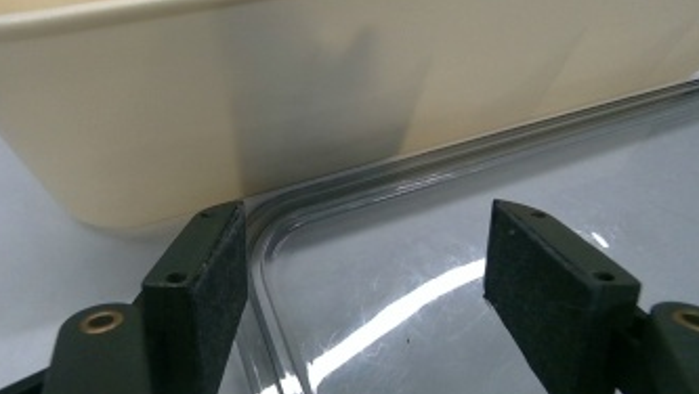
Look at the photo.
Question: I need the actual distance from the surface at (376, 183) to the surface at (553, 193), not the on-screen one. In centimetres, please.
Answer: 6.4 centimetres

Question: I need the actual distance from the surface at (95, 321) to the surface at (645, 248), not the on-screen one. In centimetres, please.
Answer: 16.6 centimetres

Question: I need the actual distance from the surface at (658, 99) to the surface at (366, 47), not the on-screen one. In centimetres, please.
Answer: 15.5 centimetres

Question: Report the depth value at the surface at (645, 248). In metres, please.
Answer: 0.158 metres

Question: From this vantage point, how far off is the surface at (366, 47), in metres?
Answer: 0.117 metres

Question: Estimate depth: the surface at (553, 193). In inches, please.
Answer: 6.6 inches

